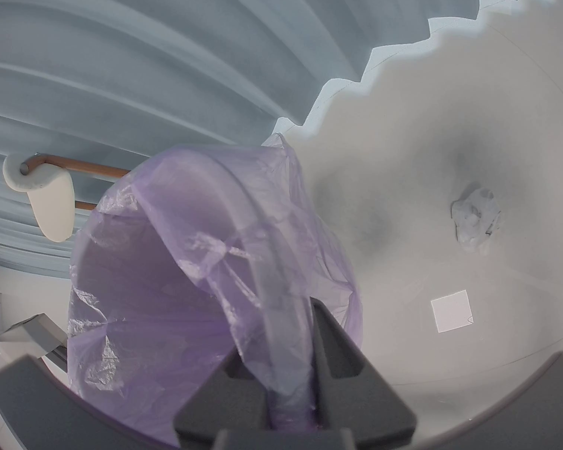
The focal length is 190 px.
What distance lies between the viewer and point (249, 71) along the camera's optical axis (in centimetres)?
35.9

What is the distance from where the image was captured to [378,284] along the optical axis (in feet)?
1.242

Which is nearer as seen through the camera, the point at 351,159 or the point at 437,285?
the point at 437,285

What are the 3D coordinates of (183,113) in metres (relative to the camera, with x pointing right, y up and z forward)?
(-0.261, 0.283, 0.424)

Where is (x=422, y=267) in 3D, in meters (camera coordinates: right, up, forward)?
(0.276, -0.089, 0.320)

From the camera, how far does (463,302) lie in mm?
251

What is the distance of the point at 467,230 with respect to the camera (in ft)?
0.790

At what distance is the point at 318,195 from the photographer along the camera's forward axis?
1.673ft

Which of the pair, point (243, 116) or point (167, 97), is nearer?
point (167, 97)

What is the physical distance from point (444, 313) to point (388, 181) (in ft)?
0.983

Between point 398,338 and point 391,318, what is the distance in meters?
0.048

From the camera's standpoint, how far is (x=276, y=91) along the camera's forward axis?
1.398 feet

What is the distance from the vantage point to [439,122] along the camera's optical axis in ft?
0.984

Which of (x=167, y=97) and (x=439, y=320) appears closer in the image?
(x=439, y=320)

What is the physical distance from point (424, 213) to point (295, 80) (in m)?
0.464

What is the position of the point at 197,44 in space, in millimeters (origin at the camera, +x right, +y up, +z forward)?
(-173, 340, 262)

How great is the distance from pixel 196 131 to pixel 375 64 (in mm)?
552

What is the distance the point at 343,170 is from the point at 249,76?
325 millimetres

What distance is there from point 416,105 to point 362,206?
0.280 m

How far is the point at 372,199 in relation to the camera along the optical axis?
0.407m

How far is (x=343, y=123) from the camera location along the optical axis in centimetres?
47.2
